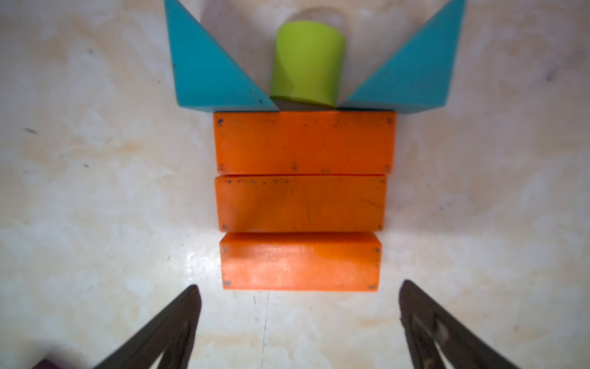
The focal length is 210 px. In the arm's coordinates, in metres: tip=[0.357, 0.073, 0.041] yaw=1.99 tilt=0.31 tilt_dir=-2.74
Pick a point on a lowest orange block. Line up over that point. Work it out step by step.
Lowest orange block: pixel (300, 260)
Spot straight below the gripper: (295, 276)
Offset right in the image ≈ 0.002 m
Offset up in the image ≈ 0.010 m
Image right, in the arm's axes = (cos(yaw), sin(yaw)) = (cos(1.99), sin(1.99)) = (-0.407, 0.913)
Image up, in the arm's axes = (-sin(yaw), cos(yaw)) = (-0.913, -0.407)
Move = offset right × image right + offset up × image up = 0.002 × (-0.407, 0.913) + 0.010 × (-0.913, -0.407) = (-0.010, -0.002) m
New position = tip + move = (0.357, 0.073) + (-0.010, -0.002) = (0.347, 0.071) m
Distance to move = √((-0.010)² + (-0.002)²) = 0.010 m
Lined up already (within 0.02 m)? 0.010 < 0.02, so yes
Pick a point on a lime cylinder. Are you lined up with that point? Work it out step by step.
Lime cylinder: pixel (308, 62)
Spot straight below the gripper: (295, 276)
Offset right in the image ≈ 0.005 m
Offset up in the image ≈ 0.101 m
Image right, in the arm's axes = (cos(yaw), sin(yaw)) = (cos(1.99), sin(1.99)) = (-0.407, 0.913)
Image up, in the arm's axes = (-sin(yaw), cos(yaw)) = (-0.913, -0.407)
Move = offset right × image right + offset up × image up = 0.005 × (-0.407, 0.913) + 0.101 × (-0.913, -0.407) = (-0.094, -0.037) m
New position = tip + move = (0.357, 0.073) + (-0.094, -0.037) = (0.263, 0.036) m
Distance to move = √((-0.094)² + (-0.037)²) = 0.101 m
Lined up (within 0.02 m)? 0.101 ≥ 0.02, so no
